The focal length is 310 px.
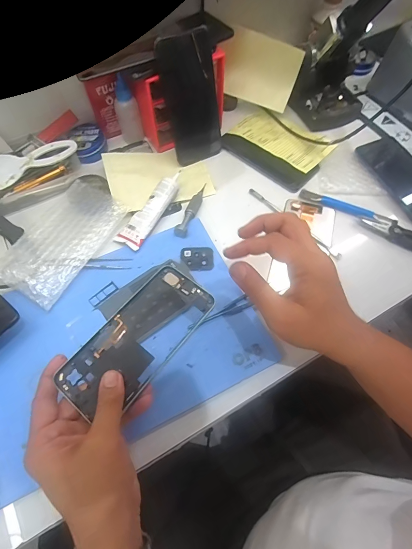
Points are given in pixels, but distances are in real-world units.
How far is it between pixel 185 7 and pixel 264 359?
50.8 centimetres

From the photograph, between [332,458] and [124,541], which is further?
[332,458]

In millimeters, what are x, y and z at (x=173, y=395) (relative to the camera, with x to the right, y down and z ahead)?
(-34, 127, 325)

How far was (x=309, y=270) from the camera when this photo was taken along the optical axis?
0.269m

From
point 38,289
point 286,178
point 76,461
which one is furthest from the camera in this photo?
point 286,178

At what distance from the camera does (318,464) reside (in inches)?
18.06

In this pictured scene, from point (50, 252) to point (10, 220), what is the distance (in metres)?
0.108

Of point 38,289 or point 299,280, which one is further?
point 38,289

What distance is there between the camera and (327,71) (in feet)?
1.667

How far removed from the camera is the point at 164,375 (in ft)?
1.095

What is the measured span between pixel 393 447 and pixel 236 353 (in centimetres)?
29.9

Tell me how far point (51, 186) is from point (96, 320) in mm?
231

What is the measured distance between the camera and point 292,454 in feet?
1.545

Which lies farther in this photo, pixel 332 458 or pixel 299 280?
pixel 332 458

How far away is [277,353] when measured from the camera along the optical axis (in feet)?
1.162

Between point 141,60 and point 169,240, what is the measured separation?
23.2 centimetres

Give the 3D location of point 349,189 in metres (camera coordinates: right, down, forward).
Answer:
(0.215, -0.128, 0.467)

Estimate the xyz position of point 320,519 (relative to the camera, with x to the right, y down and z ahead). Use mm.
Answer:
(114, 243, 308)

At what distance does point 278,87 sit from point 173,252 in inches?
13.23

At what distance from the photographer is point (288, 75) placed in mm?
491

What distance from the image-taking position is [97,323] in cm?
37.1

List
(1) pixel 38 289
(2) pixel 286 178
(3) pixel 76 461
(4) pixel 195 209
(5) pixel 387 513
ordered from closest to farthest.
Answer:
(3) pixel 76 461
(5) pixel 387 513
(1) pixel 38 289
(4) pixel 195 209
(2) pixel 286 178

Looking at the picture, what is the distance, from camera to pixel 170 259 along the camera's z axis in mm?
404
